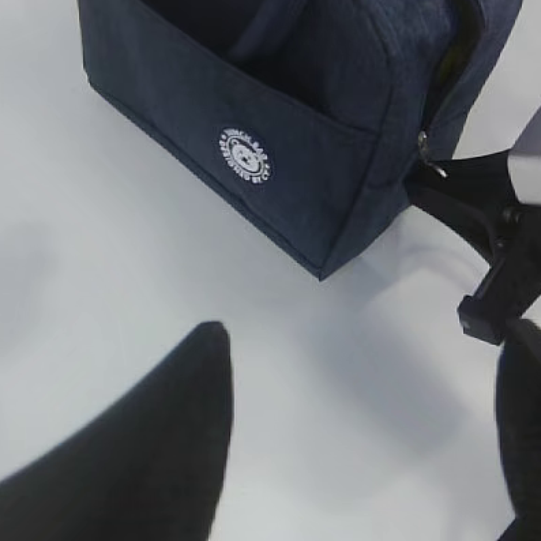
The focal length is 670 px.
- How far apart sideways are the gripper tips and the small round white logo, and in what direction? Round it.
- left by 6 cm
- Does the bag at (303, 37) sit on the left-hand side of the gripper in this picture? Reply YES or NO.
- YES
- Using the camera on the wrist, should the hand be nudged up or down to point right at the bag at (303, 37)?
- up
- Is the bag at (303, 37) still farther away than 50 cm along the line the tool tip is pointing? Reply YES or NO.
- NO
